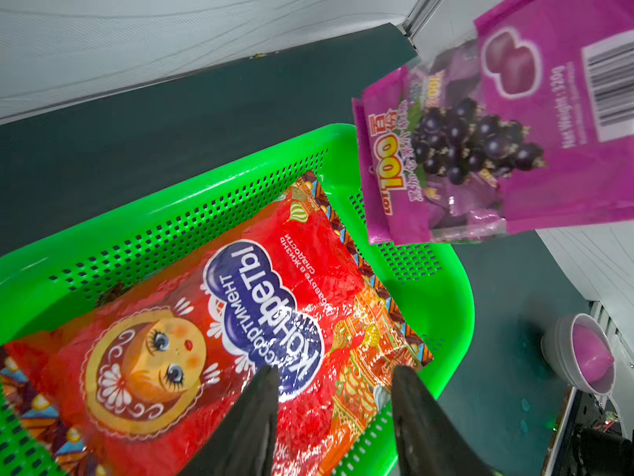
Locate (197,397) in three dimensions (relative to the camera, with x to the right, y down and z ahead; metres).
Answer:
(-0.075, 0.094, 0.177)

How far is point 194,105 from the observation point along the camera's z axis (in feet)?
1.069

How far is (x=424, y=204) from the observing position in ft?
0.606

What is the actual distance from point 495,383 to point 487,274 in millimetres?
160

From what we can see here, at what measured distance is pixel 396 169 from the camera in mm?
196

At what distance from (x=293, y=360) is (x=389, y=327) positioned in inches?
4.11

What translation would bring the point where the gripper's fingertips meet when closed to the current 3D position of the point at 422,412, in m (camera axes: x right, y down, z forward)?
(0.021, -0.005, -0.026)

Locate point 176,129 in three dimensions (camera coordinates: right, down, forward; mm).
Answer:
(-158, -115, 312)

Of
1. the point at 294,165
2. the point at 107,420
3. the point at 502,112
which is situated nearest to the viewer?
the point at 502,112

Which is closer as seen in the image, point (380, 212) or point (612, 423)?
point (380, 212)

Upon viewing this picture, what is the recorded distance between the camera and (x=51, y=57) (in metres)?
0.239

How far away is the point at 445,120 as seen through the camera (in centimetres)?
16.6

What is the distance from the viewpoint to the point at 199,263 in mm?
210

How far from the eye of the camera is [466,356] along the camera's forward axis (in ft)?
1.260

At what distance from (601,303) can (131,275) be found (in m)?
0.849

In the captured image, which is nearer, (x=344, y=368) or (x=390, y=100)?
(x=390, y=100)

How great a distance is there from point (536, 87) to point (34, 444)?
336 millimetres

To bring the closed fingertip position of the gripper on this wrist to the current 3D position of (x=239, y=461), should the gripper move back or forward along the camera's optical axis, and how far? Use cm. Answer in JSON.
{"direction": "back", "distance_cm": 2.9}

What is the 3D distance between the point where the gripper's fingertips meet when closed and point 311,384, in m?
0.131

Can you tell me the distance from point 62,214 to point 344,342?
10.85 inches

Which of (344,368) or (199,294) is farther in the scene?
(344,368)

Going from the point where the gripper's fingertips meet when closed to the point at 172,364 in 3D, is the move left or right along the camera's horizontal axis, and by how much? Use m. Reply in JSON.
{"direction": "left", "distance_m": 0.099}

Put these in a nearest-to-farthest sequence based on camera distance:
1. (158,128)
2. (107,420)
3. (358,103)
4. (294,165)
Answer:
(107,420), (358,103), (294,165), (158,128)

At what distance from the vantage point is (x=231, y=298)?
0.201 meters

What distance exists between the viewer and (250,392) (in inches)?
3.30

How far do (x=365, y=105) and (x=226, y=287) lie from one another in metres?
0.171

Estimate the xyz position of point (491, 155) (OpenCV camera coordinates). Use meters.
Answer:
(0.105, -0.046, 0.151)
